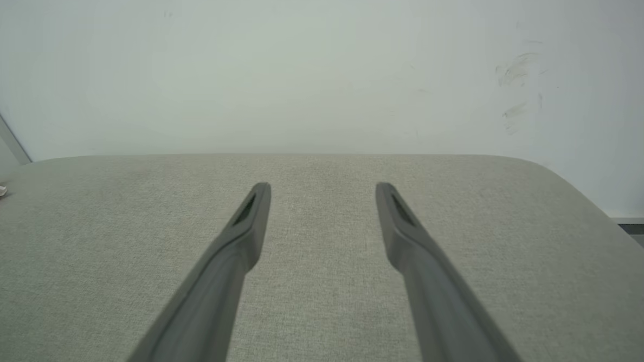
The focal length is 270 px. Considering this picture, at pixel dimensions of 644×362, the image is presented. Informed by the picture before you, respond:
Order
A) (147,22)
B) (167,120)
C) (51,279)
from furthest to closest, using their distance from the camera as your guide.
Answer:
1. (167,120)
2. (147,22)
3. (51,279)

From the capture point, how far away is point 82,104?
67.3cm

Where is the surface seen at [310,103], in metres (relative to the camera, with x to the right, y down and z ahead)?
(-0.026, -0.182, 0.614)

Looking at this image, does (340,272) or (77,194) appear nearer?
(340,272)

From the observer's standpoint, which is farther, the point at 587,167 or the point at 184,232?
the point at 587,167

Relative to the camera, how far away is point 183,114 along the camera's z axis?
0.659 meters

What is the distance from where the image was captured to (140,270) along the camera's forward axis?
0.268 metres

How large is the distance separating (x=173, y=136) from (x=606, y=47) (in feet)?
3.284

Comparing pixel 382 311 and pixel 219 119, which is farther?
pixel 219 119

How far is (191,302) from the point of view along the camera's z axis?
6.2cm

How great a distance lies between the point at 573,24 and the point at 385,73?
36.9 cm

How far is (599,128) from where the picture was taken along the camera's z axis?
1.895 ft

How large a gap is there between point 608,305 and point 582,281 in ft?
0.086

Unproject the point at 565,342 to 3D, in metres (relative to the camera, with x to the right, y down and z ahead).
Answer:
(0.192, 0.127, 0.200)

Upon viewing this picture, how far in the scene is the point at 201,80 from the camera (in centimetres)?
60.9

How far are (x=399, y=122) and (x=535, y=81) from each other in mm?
289

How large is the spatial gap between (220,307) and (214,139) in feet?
2.254

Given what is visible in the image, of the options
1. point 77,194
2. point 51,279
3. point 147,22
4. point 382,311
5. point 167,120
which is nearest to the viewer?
point 382,311

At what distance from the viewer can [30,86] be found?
65.9 cm

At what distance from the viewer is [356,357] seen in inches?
7.81

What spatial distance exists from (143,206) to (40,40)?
63.1 cm

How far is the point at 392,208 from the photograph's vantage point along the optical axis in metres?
0.090

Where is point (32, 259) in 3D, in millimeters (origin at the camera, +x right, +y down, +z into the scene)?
(-333, 91, 285)
